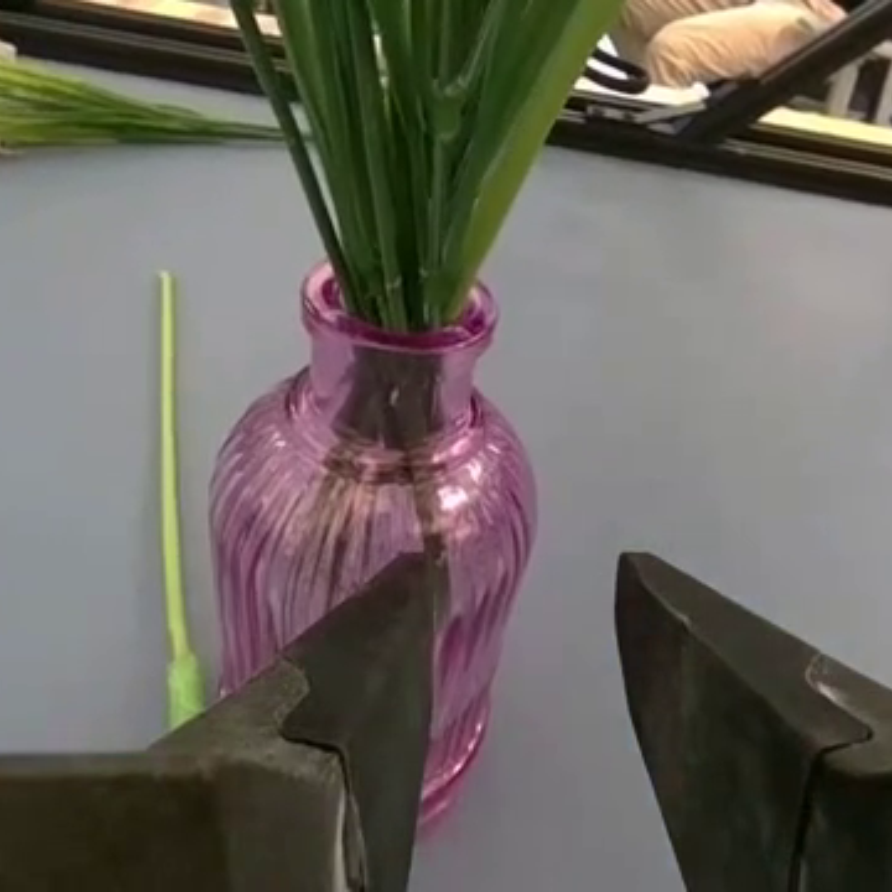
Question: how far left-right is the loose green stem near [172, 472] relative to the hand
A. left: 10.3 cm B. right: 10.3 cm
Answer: A.

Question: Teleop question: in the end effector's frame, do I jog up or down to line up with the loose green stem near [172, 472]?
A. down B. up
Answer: A.

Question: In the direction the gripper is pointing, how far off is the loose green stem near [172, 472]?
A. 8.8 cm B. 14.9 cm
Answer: B.

